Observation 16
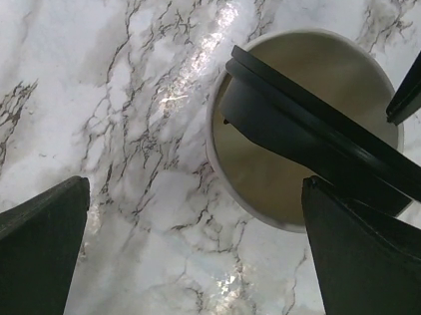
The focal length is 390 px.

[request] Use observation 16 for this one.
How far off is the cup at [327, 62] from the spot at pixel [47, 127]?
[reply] 18.2 centimetres
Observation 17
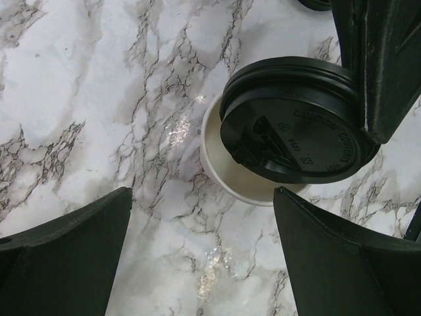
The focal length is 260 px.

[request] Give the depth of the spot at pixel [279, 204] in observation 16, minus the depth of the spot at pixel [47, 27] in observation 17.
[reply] -9.2 centimetres
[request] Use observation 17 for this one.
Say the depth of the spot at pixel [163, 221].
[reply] 26.3 centimetres
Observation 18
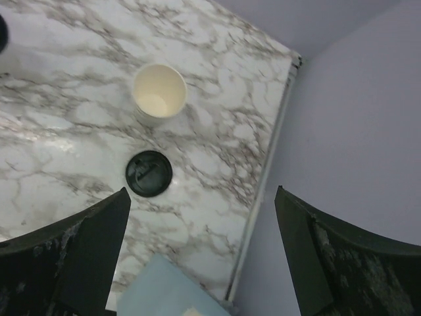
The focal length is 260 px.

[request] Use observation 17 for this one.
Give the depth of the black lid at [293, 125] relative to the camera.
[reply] 12.4 centimetres
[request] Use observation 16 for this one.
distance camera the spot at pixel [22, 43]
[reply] 25.7 centimetres
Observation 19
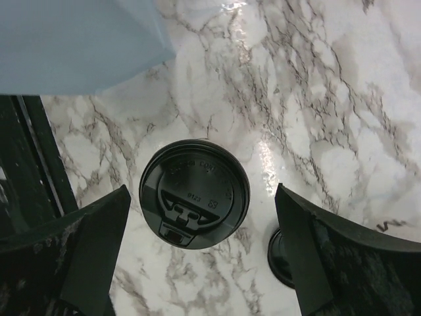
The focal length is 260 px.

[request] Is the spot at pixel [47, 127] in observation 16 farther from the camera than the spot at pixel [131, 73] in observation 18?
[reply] No
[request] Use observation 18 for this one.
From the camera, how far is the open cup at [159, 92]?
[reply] 42.9 centimetres
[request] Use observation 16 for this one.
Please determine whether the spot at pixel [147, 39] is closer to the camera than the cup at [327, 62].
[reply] No
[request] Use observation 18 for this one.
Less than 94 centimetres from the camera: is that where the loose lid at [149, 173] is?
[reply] Yes
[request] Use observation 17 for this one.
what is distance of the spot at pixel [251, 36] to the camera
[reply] 30.1 centimetres
